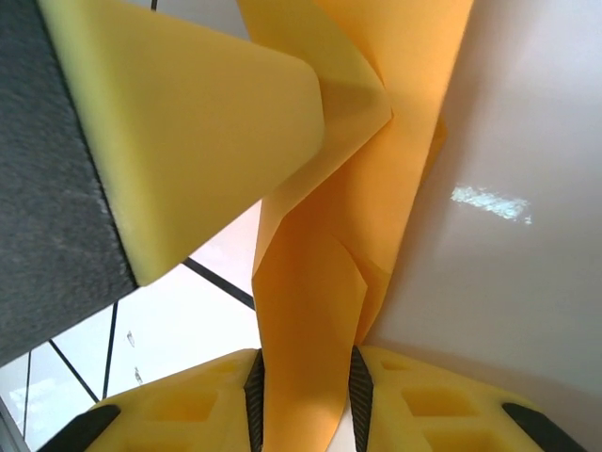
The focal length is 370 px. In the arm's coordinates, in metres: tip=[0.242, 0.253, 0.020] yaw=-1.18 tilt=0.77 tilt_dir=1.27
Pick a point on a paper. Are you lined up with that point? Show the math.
Paper: pixel (320, 283)
Where the gripper would land if lowered vertically: (317, 363)
Gap right in the picture ≈ 0.003 m
Gap up in the picture ≈ 0.020 m
Picture right, in the arm's axes = (cos(yaw), sin(yaw)) = (cos(-1.18), sin(-1.18)) = (0.381, -0.925)
Picture up, in the arm's axes = (-sin(yaw), cos(yaw)) = (0.925, 0.381)
Move = gap right × picture right + gap up × picture up = 0.003 × (0.381, -0.925) + 0.020 × (0.925, 0.381) = (0.020, 0.005) m
Target = tip + move = (0.242, 0.253) + (0.020, 0.005) = (0.262, 0.258) m
Length of the move = √(0.020² + 0.005²) = 0.021 m
Lined up (within 0.02 m)? 0.021 ≥ 0.02, so no
